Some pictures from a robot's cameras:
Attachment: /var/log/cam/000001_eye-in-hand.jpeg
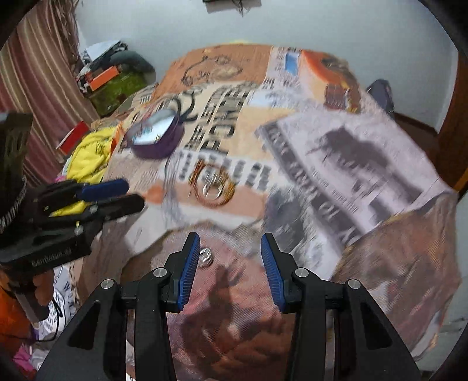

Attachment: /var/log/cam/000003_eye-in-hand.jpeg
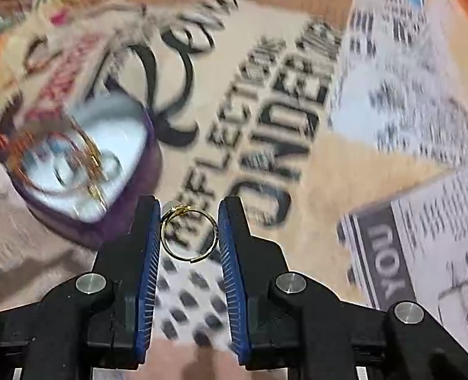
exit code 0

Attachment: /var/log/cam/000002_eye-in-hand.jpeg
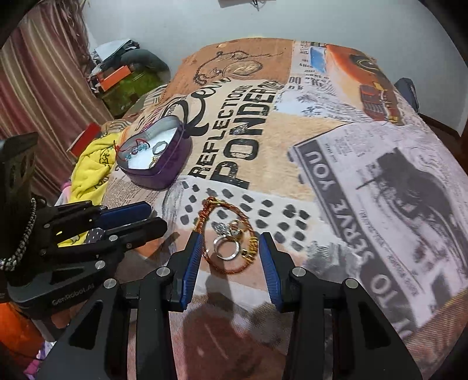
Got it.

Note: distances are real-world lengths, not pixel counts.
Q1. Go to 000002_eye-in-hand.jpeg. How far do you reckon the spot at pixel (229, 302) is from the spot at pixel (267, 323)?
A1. roughly 3.4 centimeters

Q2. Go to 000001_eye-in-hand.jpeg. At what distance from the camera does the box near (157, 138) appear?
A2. The box near (157, 138) sits about 25.5 centimeters away.

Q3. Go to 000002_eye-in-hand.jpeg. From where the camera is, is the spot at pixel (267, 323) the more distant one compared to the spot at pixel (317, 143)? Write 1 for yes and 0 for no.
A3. 0

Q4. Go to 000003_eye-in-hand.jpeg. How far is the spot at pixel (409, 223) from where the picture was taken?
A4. Around 22.6 centimeters.

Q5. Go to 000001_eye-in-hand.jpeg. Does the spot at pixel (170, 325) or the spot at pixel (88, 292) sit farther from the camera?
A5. The spot at pixel (88, 292), by depth.

